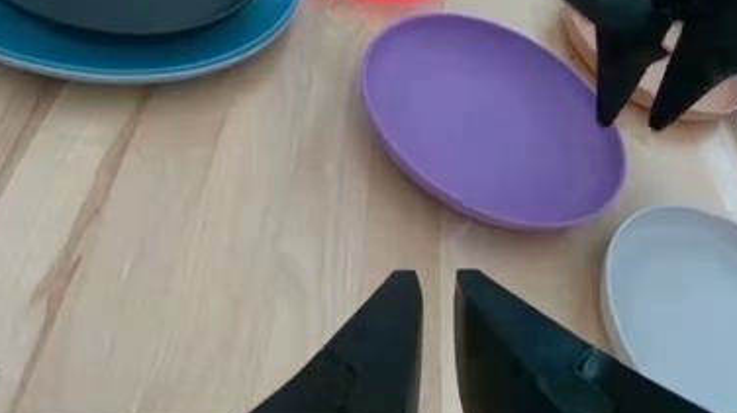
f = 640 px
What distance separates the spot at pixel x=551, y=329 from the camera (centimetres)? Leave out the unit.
8.1
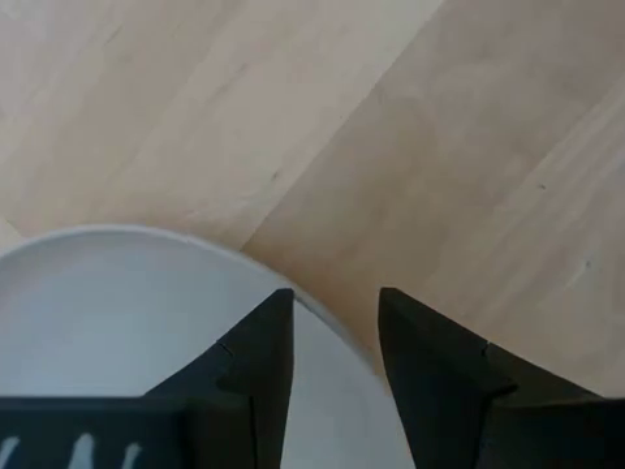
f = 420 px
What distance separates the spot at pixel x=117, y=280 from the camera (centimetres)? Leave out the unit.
12.5
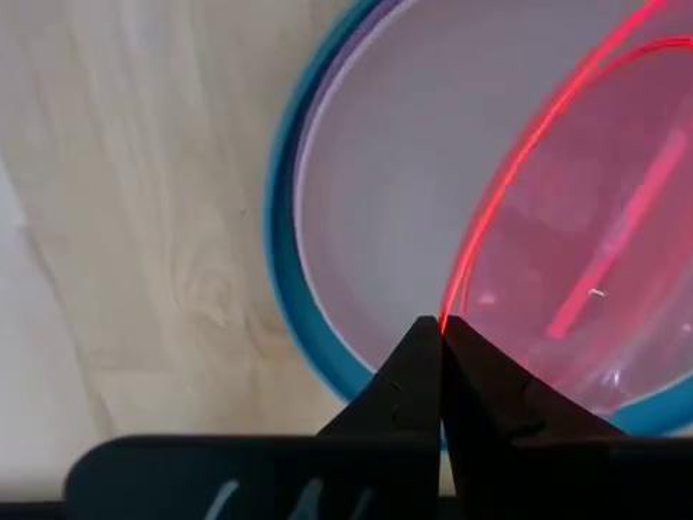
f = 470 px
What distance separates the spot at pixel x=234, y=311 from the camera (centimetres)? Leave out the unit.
24.6
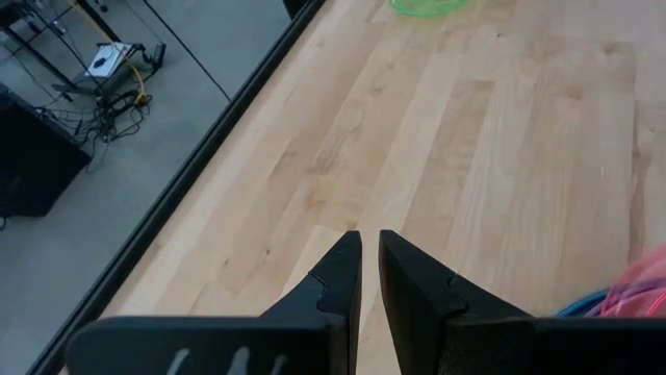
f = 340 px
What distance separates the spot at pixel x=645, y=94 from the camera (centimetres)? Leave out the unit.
35.1
